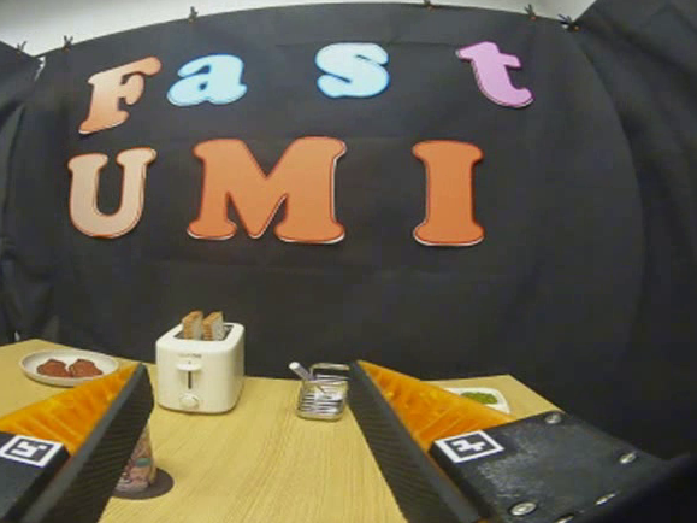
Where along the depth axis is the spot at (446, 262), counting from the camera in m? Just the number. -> 0.888
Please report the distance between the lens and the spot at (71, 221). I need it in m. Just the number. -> 0.921
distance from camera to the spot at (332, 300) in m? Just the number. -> 0.894
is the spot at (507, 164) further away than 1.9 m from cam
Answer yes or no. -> no
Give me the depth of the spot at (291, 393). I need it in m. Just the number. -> 0.775
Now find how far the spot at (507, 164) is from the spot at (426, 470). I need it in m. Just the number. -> 0.936
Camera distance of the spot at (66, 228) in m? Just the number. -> 0.927
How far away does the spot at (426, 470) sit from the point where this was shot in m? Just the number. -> 0.083
